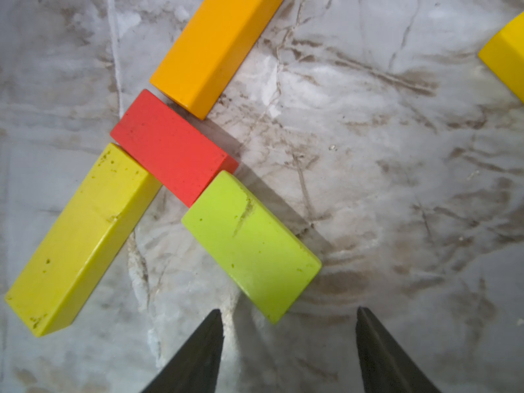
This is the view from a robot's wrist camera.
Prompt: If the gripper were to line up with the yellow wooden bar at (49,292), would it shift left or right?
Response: Left

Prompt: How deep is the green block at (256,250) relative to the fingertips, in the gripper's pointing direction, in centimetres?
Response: 1.2 cm

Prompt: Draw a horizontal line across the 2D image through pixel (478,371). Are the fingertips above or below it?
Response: Above

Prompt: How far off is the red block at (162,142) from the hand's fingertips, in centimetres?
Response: 9.9 cm

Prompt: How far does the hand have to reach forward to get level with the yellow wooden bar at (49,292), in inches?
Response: 0.5 in

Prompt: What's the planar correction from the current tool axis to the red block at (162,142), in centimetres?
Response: Left: 6.3 cm, then up: 6.1 cm

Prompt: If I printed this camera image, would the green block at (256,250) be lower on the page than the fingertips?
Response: No

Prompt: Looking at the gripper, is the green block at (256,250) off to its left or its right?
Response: Left

